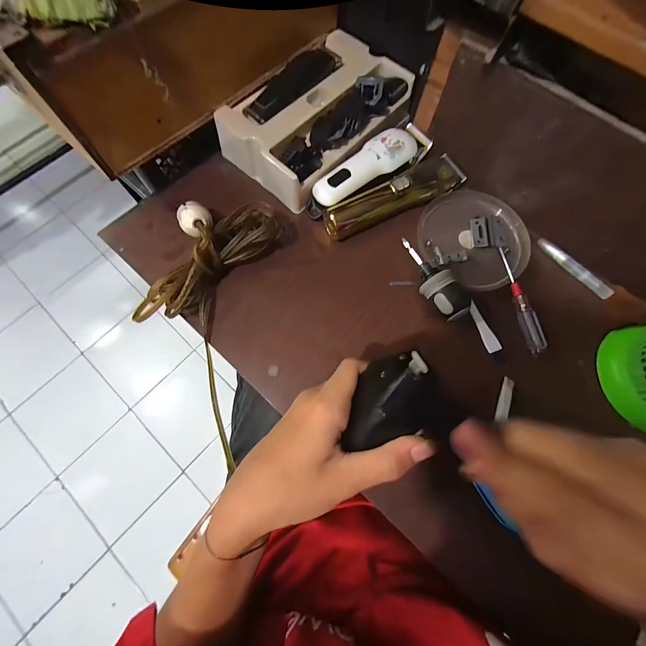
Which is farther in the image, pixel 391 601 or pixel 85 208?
pixel 85 208

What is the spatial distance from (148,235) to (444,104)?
38.3 cm

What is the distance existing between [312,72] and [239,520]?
479 millimetres

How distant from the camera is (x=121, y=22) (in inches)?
8.96

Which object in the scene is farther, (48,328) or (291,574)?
(48,328)

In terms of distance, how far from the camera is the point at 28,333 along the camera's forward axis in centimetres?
119.6

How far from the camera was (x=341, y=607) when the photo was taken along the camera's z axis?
272 mm

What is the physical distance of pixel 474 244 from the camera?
35.6 cm

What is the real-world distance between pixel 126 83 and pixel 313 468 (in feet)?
1.193

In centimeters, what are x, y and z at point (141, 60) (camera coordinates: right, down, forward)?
(-16.0, -23.1, 25.4)

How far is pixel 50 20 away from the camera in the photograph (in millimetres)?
211

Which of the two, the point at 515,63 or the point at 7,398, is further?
the point at 7,398

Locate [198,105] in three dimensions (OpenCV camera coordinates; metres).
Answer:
(-0.136, -0.238, 0.316)

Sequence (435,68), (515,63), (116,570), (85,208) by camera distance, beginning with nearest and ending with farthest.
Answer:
(515,63)
(435,68)
(116,570)
(85,208)

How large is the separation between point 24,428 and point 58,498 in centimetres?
28.2

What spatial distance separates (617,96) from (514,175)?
9.2cm

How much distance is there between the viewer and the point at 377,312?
0.330 m

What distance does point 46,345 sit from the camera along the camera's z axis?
48.47 inches

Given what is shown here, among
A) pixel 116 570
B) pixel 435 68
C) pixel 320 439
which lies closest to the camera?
pixel 320 439

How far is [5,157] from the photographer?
1452mm

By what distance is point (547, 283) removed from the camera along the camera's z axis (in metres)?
0.346

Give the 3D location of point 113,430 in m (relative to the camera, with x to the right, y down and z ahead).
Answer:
(-0.767, 0.392, 1.055)

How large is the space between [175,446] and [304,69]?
1.252 meters
